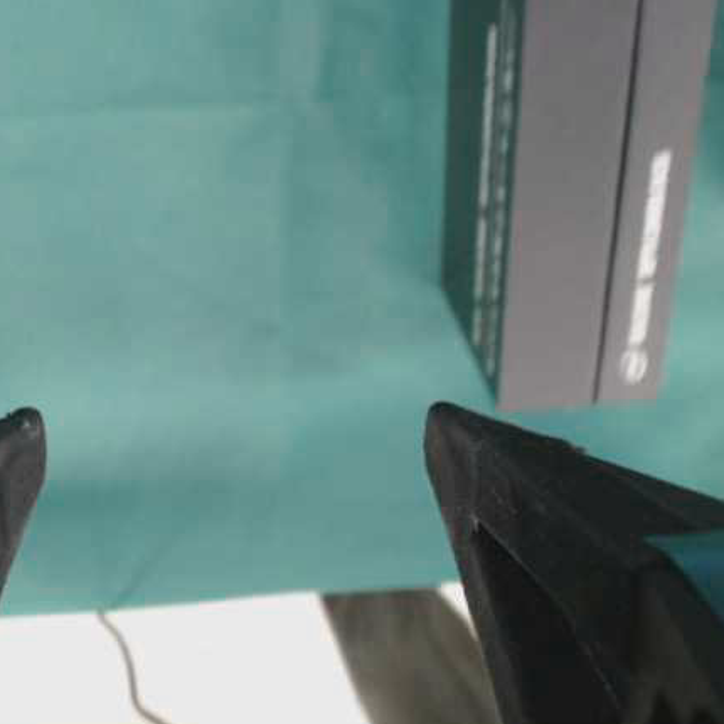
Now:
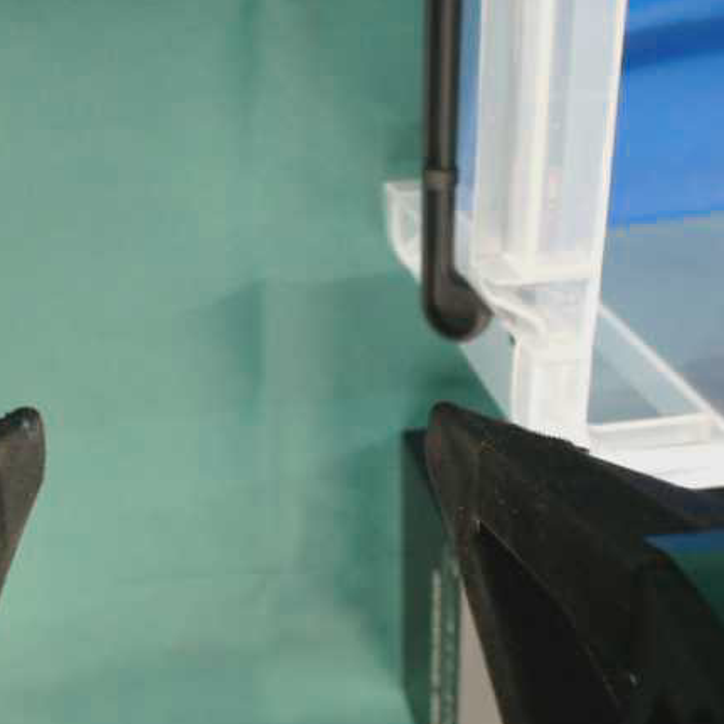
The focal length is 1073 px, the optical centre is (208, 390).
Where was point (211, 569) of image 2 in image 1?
[212, 97]
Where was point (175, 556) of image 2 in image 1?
[169, 75]
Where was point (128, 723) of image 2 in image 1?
[114, 312]
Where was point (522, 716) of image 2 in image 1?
on the gripper
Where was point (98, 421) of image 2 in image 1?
out of view
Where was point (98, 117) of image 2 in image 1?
out of view
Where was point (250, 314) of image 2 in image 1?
out of view
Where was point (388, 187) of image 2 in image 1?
out of view
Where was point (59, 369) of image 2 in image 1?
out of view
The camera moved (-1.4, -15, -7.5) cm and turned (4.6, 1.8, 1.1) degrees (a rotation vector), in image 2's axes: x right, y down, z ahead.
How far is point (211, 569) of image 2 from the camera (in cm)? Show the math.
Same point in image 1: (212, 97)
Lens distortion: small
Without the rotation = (212, 97) rotated by (-4.6, -1.8, -1.1) degrees = (174, 188)
Parallax in y = 188 − 569 = -381 px
Pixels from centre = 188 − 390 = -202 px
Depth = (focal length × move down − pixels from centre × move ahead) ÷ parallax = (1073 × (-15) − (-202) × (-7.5)) ÷ (-381) = (-16095 − 1515) ÷ (-381) = -17610 ÷ (-381) = 46.2 cm
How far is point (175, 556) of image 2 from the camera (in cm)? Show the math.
Same point in image 1: (169, 75)
Lens distortion: small
Without the rotation = (169, 75) rotated by (-4.6, -1.8, -1.1) degrees = (131, 167)
Parallax in y = 167 − 556 = -389 px
Pixels from centre = 167 − 390 = -223 px
Depth = (focal length × move down − pixels from centre × move ahead) ÷ parallax = (1073 × (-15) − (-223) × (-7.5)) ÷ (-389) = (-16095 − 1672.5) ÷ (-389) = -17767.5 ÷ (-389) = 45.7 cm
